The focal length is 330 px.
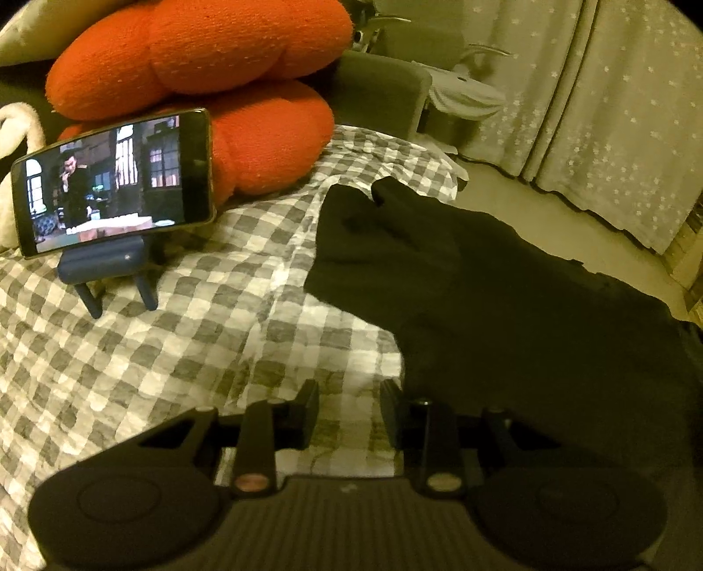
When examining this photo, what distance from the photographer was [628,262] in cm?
130.8

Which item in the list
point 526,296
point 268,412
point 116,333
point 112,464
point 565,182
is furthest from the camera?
point 565,182

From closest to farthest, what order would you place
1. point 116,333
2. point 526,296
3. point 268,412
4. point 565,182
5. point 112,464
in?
point 112,464 → point 268,412 → point 116,333 → point 526,296 → point 565,182

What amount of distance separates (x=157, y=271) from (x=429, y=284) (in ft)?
0.696

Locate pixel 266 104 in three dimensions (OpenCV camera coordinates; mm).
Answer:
(-81, -207, 277)

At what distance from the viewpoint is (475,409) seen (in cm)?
18.1

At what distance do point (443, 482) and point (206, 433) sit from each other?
0.065 metres

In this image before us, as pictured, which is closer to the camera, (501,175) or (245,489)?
(245,489)

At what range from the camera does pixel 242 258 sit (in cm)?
25.4

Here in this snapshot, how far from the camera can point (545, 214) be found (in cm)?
137.2

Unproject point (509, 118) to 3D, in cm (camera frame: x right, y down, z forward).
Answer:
(83.3, -99.0, 133.6)

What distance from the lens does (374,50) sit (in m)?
1.039

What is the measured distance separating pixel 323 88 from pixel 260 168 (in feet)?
0.810

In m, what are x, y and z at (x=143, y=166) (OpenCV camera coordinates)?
(-0.129, -0.091, 0.165)

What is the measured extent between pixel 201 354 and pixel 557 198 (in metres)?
2.011

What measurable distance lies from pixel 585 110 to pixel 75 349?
1.987 metres

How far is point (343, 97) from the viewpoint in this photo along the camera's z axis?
1.389 ft

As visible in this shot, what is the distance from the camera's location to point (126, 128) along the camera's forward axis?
0.494 feet

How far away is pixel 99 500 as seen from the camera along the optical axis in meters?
0.046

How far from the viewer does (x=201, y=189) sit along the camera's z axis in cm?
18.5

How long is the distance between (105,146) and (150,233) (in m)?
0.071

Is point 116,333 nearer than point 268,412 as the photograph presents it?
No

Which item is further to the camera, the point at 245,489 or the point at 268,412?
the point at 268,412
